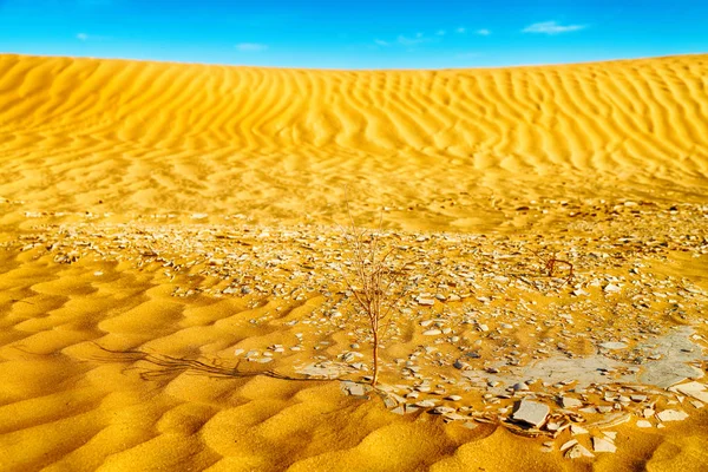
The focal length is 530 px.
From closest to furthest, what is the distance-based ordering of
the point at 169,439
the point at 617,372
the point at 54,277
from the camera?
1. the point at 169,439
2. the point at 617,372
3. the point at 54,277

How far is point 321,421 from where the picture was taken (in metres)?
1.81

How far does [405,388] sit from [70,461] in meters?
1.14

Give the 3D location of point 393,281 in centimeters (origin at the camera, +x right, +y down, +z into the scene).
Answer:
(24, 27, 318)

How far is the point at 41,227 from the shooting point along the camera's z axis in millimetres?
4656

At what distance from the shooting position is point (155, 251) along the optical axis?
149 inches

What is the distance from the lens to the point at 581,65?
14.1 metres

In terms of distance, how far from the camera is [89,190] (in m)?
6.23

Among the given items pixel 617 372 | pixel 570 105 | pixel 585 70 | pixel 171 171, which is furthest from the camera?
pixel 585 70

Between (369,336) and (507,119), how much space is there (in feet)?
29.2

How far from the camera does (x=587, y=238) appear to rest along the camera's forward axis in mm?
4547

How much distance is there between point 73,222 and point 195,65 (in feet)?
31.7

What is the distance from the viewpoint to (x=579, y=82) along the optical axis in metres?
12.3

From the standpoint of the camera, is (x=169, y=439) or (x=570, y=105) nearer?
(x=169, y=439)

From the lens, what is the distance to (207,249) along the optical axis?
3.86 meters

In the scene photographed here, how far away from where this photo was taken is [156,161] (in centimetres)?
775

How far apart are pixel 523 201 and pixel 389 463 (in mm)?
5159

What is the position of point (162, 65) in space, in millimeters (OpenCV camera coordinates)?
(-4664, -4147, 12922)

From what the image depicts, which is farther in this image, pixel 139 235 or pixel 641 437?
pixel 139 235

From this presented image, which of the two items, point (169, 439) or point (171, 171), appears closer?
point (169, 439)

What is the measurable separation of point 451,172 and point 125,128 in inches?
229

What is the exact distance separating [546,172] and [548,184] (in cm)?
83

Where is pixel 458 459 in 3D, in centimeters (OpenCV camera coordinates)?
(32, 68, 161)
